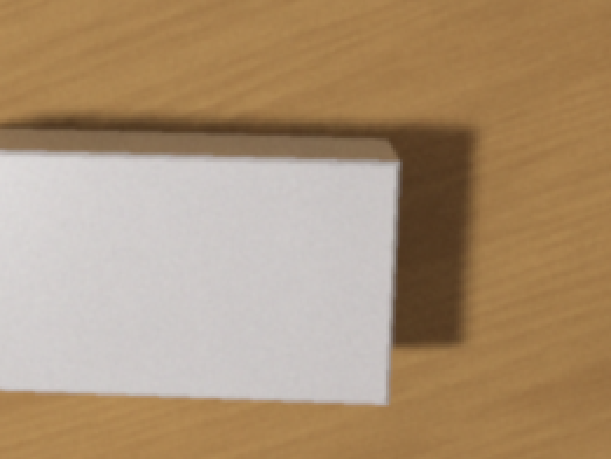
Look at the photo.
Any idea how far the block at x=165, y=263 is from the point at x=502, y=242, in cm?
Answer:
About 9.5 centimetres apart.
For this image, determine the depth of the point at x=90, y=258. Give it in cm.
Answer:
I'd estimate 23.3 centimetres.
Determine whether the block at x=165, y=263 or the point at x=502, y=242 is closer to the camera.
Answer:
The block at x=165, y=263 is closer to the camera.
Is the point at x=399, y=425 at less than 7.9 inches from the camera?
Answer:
No.
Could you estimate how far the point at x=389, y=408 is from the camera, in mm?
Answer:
The camera is 284 millimetres from the point at x=389, y=408.
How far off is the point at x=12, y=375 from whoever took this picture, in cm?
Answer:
Close to 23.9 centimetres.
